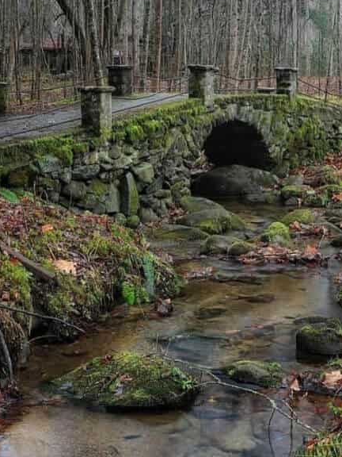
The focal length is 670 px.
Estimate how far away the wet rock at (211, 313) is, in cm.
739.8
